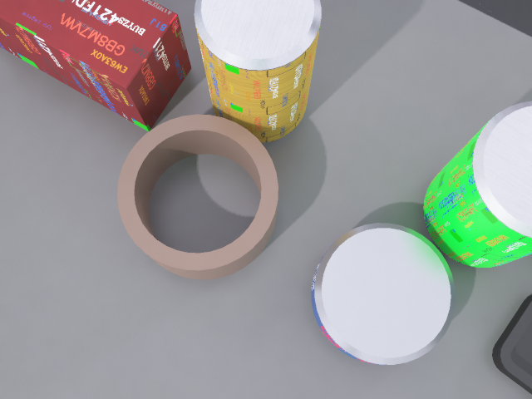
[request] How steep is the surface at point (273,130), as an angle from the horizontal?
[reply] 90°
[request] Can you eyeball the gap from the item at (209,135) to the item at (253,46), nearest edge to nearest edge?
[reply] 0.4 cm
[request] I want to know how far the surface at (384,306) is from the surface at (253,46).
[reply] 16.9 cm
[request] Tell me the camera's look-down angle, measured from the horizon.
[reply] 76°
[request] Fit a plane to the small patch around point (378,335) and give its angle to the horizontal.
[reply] 0°
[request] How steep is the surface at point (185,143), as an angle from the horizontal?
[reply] 90°
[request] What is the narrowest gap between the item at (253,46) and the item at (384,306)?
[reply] 8.1 cm
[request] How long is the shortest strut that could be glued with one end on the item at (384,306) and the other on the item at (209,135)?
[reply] 3.6 cm
